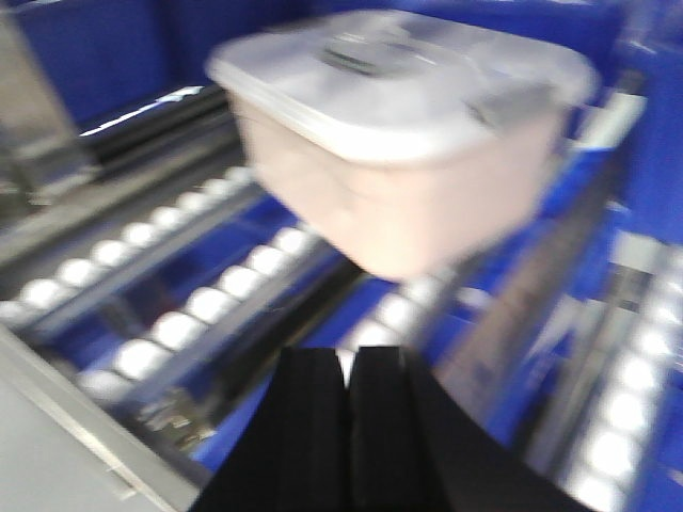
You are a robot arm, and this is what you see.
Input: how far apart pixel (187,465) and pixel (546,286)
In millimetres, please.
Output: 287mm or so.
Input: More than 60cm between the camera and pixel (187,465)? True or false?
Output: False
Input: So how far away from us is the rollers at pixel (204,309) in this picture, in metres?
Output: Estimated at 0.460m.
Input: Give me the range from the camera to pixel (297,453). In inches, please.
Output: It's 3.2in away.
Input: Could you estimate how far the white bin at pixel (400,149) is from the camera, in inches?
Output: About 13.0in.
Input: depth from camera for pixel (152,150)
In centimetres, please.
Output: Looks like 70.1cm.
